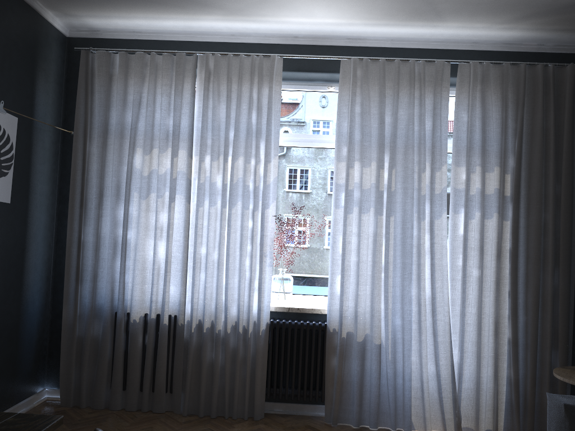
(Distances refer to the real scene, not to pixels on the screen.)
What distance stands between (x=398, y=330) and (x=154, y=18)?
3.00 metres

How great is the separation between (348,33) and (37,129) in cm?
248

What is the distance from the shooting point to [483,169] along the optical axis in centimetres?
373

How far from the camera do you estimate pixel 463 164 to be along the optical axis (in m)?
3.76

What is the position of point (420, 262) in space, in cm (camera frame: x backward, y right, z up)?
(-368, 99, -29)

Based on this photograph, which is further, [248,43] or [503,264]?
[248,43]

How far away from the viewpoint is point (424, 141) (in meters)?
3.73

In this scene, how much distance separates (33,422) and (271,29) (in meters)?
3.22

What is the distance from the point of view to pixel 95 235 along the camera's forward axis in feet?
12.6

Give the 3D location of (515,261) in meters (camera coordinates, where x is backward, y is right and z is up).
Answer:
(-3.68, 1.68, -0.28)

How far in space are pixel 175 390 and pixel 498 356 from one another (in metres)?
2.43

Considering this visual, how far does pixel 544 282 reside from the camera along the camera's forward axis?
12.1 feet

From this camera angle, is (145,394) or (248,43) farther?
(248,43)

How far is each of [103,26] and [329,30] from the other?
1.80 m

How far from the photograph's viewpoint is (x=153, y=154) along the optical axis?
3.90 metres

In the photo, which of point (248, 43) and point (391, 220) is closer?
point (391, 220)

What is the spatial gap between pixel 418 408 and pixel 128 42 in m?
3.66

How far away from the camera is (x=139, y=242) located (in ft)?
12.5

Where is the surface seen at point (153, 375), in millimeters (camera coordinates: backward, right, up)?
(-3820, -1032, -1165)

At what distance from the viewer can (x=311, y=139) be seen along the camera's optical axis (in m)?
4.19

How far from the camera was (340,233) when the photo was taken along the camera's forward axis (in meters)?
3.77
